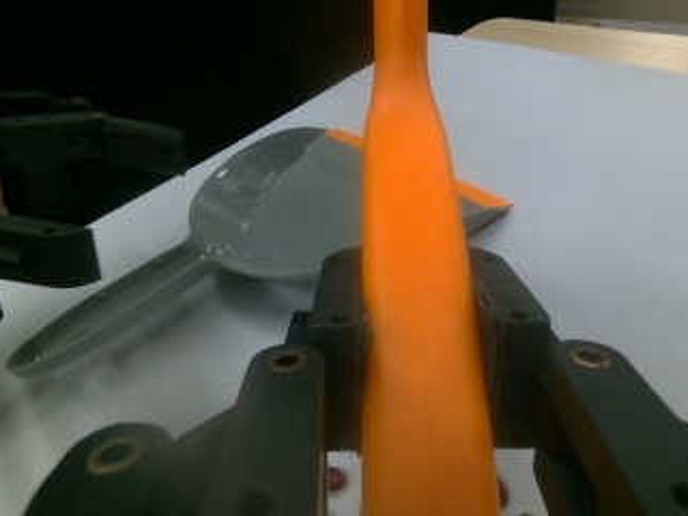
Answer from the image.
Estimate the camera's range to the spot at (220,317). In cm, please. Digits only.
26.7
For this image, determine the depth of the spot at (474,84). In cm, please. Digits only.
38.2
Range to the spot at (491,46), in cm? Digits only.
42.4
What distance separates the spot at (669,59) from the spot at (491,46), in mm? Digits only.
146
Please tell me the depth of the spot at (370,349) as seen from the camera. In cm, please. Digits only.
7.8
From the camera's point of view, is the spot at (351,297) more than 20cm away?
No.
